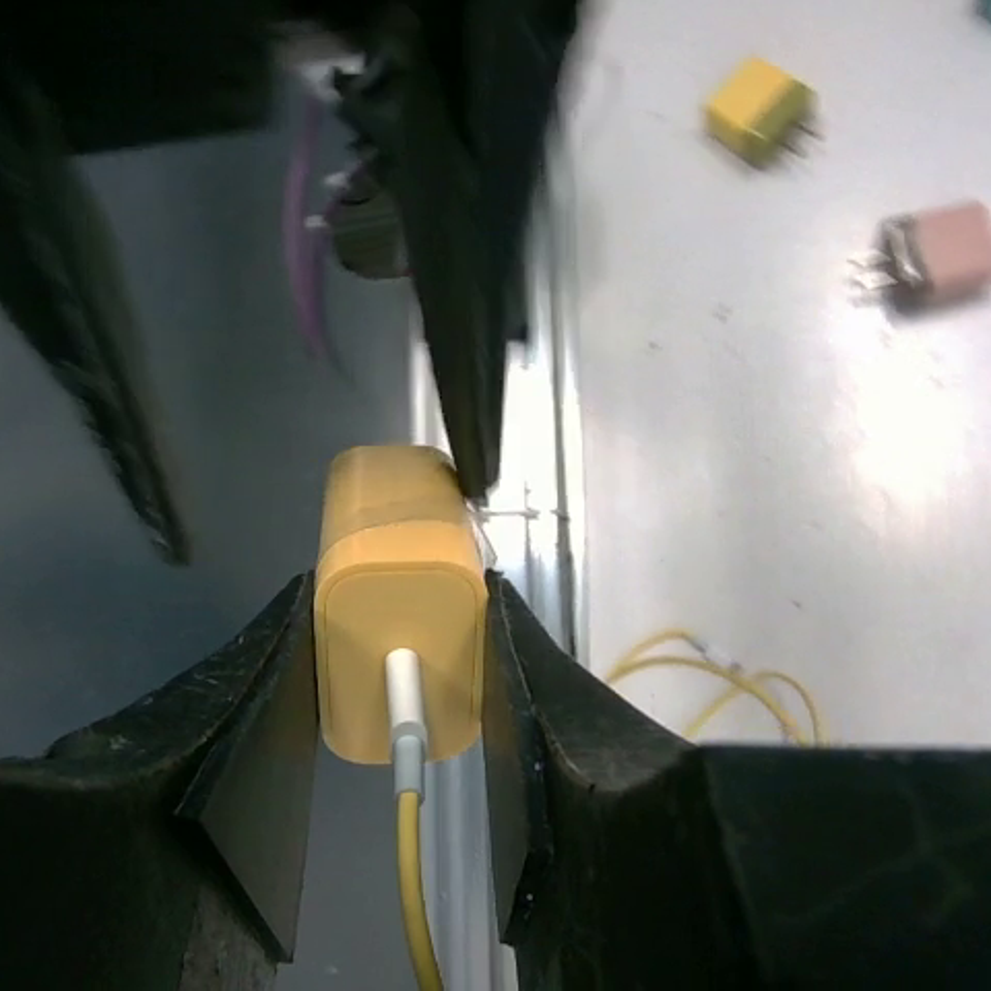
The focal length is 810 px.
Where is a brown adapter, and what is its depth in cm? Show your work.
Pixel: (401, 583)
Opposite edges: (314, 604), (486, 604)
Span in pixels = 486 - 314 = 172 px
Actual span ≈ 2.7 cm
Depth = focal length * actual span / span in pixels = 810 * 2.7 / 172 = 12.7 cm
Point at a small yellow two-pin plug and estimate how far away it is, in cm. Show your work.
Pixel: (758, 104)
Opposite edges: (727, 82), (788, 135)
Span in pixels = sqrt((788 - 727)^2 + (135 - 82)^2) = 81 px
Actual span ≈ 4.5 cm
Depth = focal length * actual span / span in pixels = 810 * 4.5 / 81 = 45.0 cm
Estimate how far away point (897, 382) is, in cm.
41.8
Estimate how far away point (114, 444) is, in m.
0.124
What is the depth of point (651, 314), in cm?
47.1
